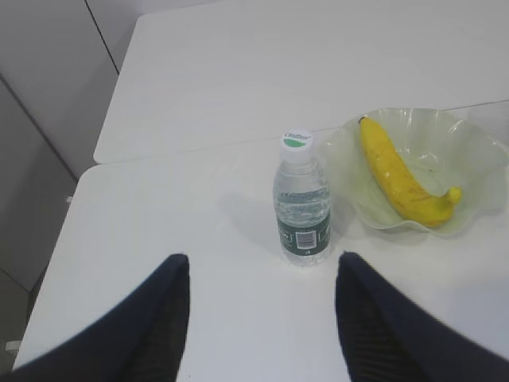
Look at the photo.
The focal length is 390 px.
For the bottle, the width is 5.6cm.
